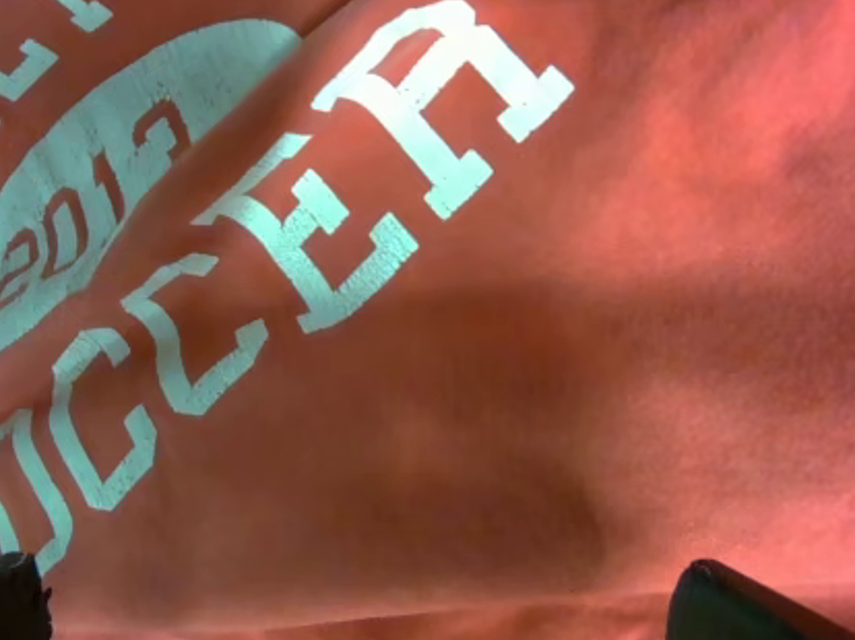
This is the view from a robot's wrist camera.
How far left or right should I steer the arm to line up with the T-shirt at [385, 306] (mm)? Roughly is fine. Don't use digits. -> right by six millimetres
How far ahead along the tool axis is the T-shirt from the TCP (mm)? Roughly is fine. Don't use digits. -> sixty-eight millimetres
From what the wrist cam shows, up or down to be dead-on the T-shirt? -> up
